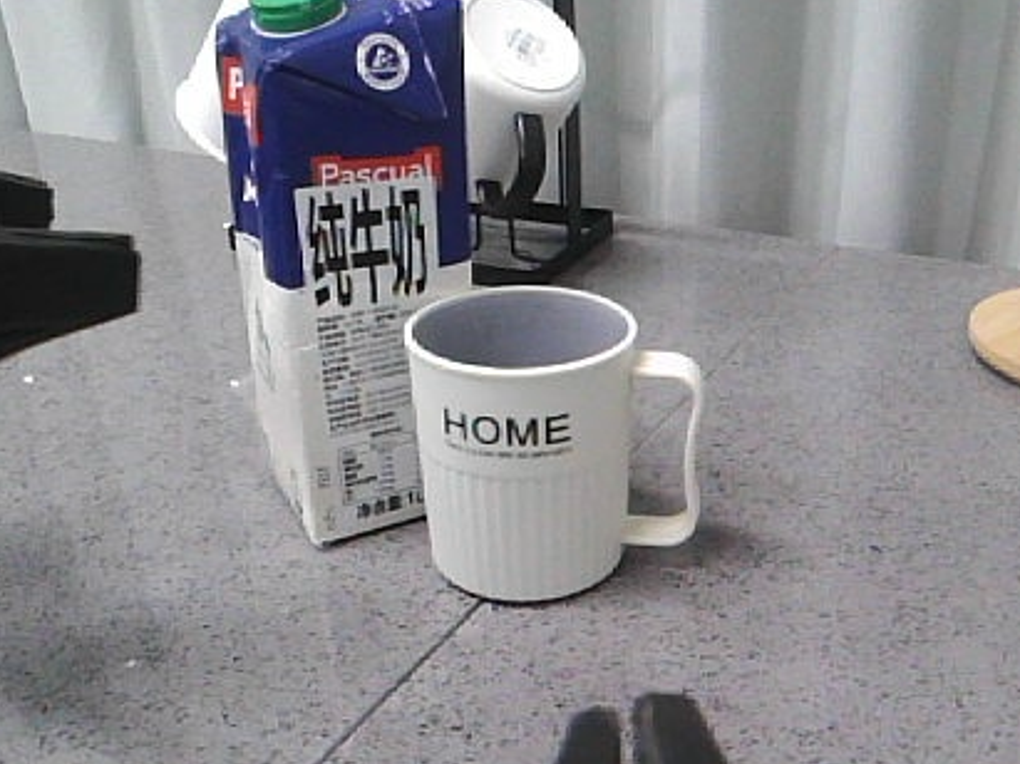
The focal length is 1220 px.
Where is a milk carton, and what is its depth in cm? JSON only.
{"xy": [336, 68], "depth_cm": 40.2}
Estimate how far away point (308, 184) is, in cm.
41.6
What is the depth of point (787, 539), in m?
0.493
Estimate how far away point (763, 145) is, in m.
0.842
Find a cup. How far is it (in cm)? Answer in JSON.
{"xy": [490, 477], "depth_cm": 42.3}
